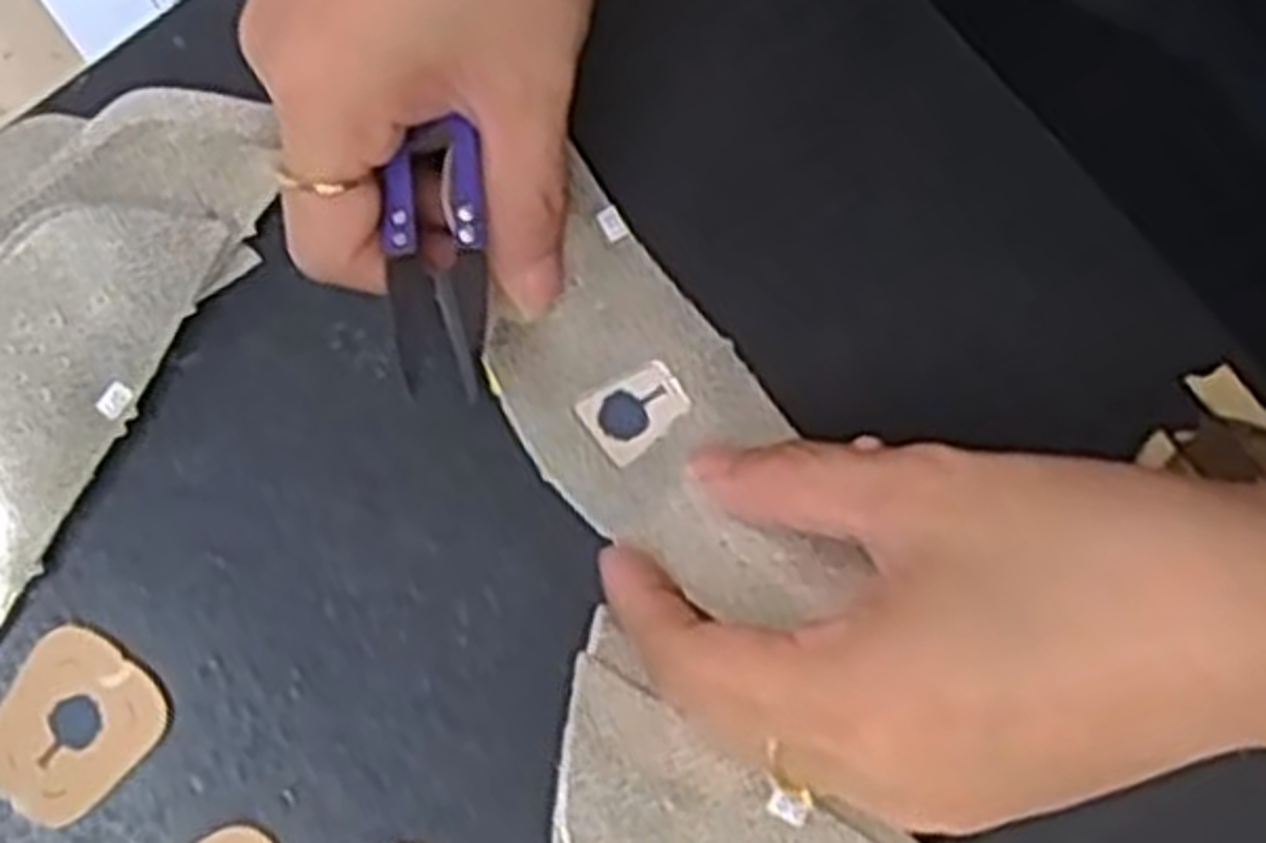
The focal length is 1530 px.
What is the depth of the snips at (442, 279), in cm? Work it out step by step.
Edges: (460, 117), (467, 400)
Real size ≈ 6.1 cm
Apparent size = √((467 − 460)² + (400 − 117)²) = 283 px
Depth = focal length × real size ÷ apparent size = 1530 × 6.1 ÷ 283 = 33.0 cm
